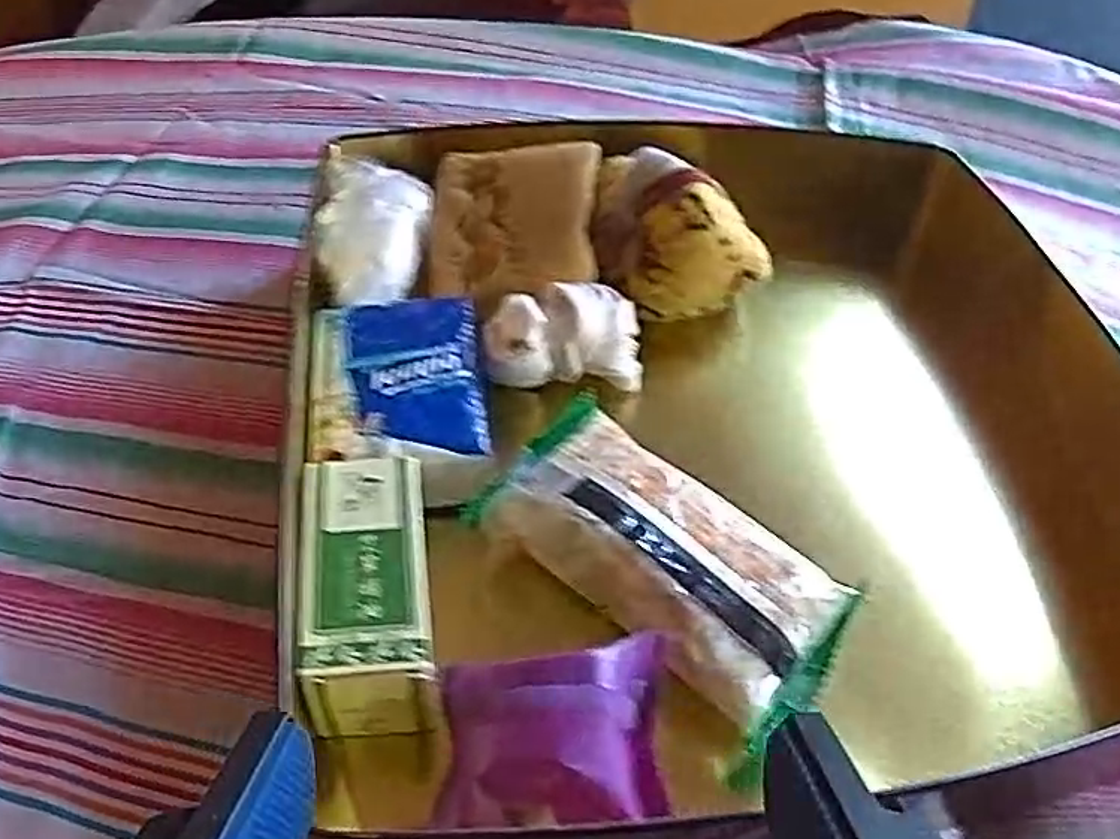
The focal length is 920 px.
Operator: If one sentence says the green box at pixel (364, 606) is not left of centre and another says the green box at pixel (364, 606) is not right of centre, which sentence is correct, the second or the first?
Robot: the second
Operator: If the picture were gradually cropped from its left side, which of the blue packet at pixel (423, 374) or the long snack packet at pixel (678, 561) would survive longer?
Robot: the long snack packet
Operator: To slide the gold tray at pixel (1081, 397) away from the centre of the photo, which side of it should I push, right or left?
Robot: left
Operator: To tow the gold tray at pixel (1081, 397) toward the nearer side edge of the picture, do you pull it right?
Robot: yes
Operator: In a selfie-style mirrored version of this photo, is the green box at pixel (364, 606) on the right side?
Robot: yes
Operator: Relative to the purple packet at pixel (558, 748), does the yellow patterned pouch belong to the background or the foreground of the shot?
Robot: the background
